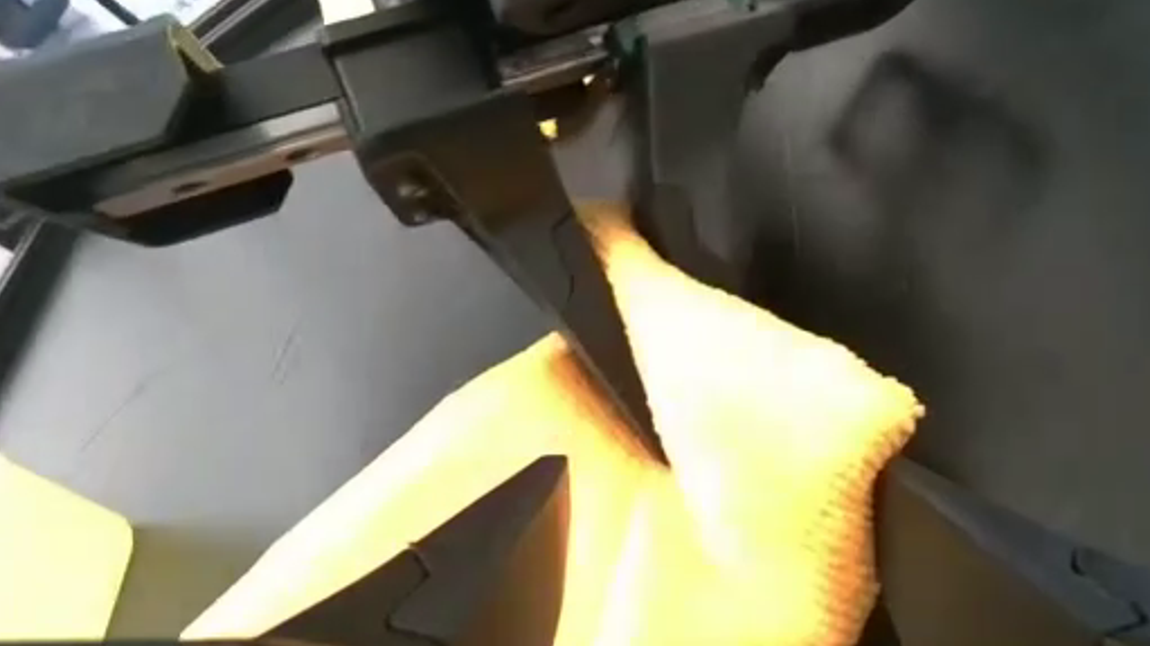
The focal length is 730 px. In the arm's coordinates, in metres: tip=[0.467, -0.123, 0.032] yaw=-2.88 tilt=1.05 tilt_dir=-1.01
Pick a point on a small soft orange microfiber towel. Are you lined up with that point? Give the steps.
Small soft orange microfiber towel: at (714, 471)
Where the gripper would land if it went straight down: (744, 515)
Error right in the picture ≈ -0.004 m
Error up in the picture ≈ 0.009 m
Picture right, in the arm's axes = (cos(yaw), sin(yaw)) = (cos(-2.88), sin(-2.88)) = (-0.966, -0.259)
Picture up, in the arm's axes = (-sin(yaw), cos(yaw)) = (0.259, -0.966)
Move = error right × picture right + error up × picture up = -0.004 × (-0.966, -0.259) + 0.009 × (0.259, -0.966) = (0.006, -0.008) m
Goal = tip + move = (0.467, -0.123) + (0.006, -0.008) = (0.473, -0.131) m
Distance to move = √(0.006² + (-0.008)²) = 0.010 m
Lined up (within 0.02 m)? 0.010 < 0.02, so yes
